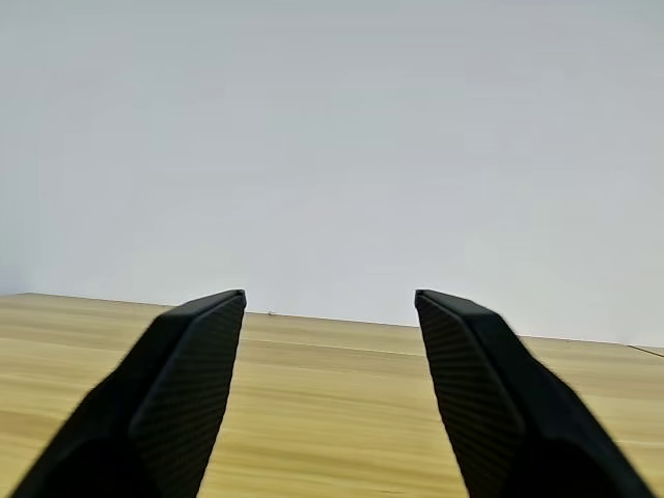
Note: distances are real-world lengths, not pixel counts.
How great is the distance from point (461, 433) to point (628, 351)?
821 millimetres

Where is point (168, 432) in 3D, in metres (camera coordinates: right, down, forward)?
(-0.032, 0.032, 0.062)

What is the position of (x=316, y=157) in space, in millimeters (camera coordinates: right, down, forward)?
(-37, -252, 714)

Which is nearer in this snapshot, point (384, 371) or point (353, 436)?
point (353, 436)

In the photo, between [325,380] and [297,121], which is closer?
[325,380]

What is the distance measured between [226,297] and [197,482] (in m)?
0.046

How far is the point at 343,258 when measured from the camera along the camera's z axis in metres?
0.743

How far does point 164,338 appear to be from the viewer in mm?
66

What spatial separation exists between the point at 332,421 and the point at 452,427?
273 mm

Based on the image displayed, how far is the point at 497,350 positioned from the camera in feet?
0.209

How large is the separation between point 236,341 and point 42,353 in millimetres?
537

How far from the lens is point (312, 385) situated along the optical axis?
0.402m

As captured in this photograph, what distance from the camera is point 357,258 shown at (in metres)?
0.741

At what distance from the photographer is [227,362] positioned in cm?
9.3

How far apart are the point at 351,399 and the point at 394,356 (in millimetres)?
182

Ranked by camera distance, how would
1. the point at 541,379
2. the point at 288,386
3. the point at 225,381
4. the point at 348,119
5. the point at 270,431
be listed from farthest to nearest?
1. the point at 348,119
2. the point at 288,386
3. the point at 270,431
4. the point at 225,381
5. the point at 541,379

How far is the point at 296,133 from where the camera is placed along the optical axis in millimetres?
710

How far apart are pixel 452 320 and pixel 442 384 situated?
2.1 centimetres

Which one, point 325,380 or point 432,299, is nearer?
point 432,299

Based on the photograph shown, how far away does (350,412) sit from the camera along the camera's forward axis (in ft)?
1.125

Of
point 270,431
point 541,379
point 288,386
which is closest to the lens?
point 541,379

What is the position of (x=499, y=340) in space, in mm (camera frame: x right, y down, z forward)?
(35, 15, 66)

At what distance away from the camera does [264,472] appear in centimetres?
24.2
